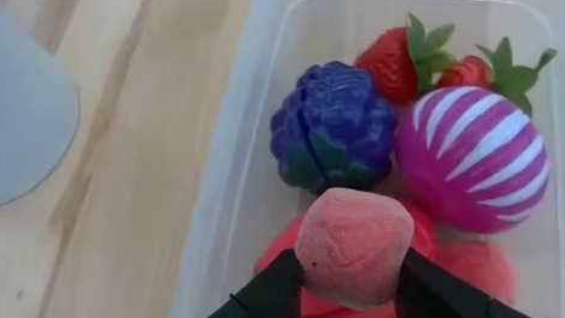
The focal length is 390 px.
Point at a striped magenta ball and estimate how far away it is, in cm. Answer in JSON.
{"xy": [472, 157], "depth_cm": 12.0}
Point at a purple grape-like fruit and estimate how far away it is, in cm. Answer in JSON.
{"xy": [335, 117], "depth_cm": 13.4}
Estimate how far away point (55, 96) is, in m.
0.20
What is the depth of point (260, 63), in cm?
20.2
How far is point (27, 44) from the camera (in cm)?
18.5
